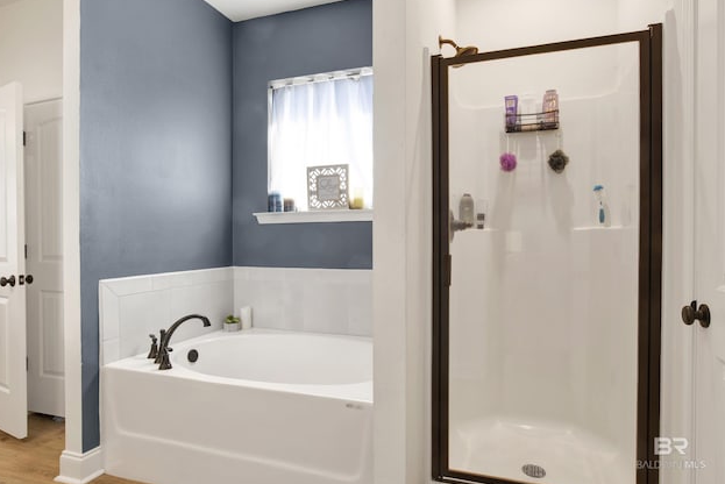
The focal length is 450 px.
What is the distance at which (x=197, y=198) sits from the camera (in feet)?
9.91

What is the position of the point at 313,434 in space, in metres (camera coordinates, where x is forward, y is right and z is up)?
(1.86, -0.20, -0.80)

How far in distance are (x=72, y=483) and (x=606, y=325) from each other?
106 inches

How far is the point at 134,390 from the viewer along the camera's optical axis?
2.23 meters

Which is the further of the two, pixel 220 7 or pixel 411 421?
pixel 220 7

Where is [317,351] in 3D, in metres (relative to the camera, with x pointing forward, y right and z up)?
(2.92, -0.30, -0.72)

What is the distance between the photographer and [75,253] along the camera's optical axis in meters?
2.20

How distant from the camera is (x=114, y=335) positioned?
7.77 feet

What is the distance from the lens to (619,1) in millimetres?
2424

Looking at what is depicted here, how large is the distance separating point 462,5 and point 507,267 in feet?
5.38

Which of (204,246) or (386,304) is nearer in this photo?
(386,304)

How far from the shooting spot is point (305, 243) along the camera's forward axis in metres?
3.15

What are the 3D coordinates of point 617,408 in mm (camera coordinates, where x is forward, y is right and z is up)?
(1980, 1124, -737)

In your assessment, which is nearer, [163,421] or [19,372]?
[163,421]

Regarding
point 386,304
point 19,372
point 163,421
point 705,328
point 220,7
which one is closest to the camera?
point 705,328

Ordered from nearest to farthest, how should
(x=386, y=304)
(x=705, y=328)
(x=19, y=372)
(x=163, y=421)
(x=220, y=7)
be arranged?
(x=705, y=328) → (x=386, y=304) → (x=163, y=421) → (x=19, y=372) → (x=220, y=7)

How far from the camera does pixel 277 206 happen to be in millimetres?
3196

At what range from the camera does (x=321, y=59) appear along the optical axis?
3.11 meters

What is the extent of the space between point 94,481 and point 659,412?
2.54m

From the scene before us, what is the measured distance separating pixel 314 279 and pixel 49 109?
209cm

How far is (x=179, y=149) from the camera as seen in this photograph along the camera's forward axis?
2867 mm

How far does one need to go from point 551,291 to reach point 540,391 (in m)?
0.53

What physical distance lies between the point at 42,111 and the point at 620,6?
11.8 ft
